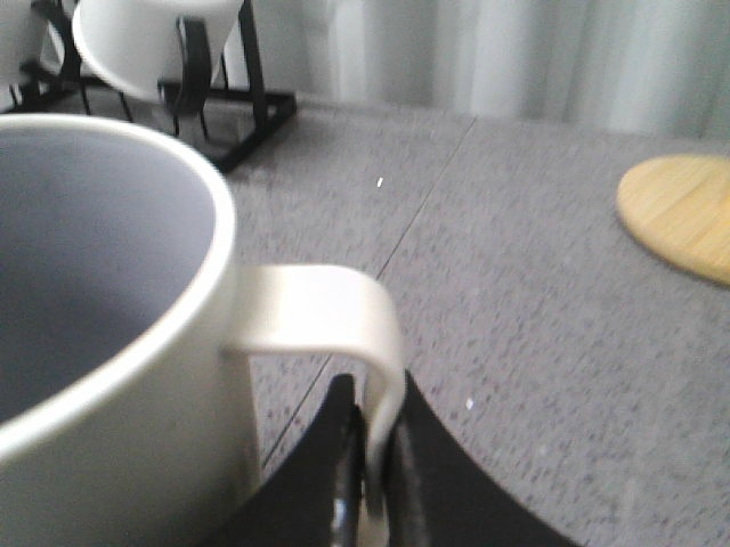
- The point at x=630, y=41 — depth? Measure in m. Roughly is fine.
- 0.42 m
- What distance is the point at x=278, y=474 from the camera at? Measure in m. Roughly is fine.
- 0.08 m
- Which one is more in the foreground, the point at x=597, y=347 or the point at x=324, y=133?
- the point at x=597, y=347
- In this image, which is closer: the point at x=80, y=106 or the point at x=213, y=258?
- the point at x=213, y=258
